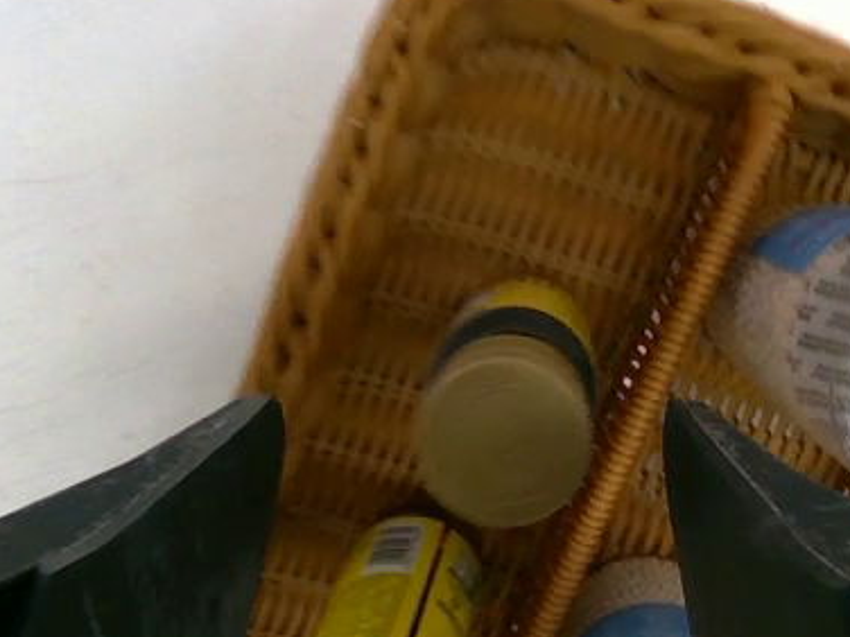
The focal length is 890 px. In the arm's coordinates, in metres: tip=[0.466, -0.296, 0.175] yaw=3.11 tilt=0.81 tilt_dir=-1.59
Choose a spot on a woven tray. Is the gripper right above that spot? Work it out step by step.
Woven tray: at (566, 116)
Going straight down, the gripper lands at: (476, 390)
Gap right in the image ≈ 0.024 m
Gap up in the image ≈ 0.071 m
Image right, in the arm's axes = (cos(yaw), sin(yaw)) = (cos(3.11), sin(3.11)) = (-1.000, 0.032)
Image up, in the arm's axes = (-sin(yaw), cos(yaw)) = (-0.032, -1.000)
Move = gap right * image right + gap up * image up = 0.024 * (-1.000, 0.032) + 0.071 * (-0.032, -1.000) = (-0.026, -0.070) m
Target = tip + move = (0.466, -0.296) + (-0.026, -0.070) = (0.440, -0.366) m
Distance to move = sqrt((-0.026)^2 + (-0.070)^2) = 0.075 m
Lined up (within 0.02 m)? 0.075 >= 0.02, so no
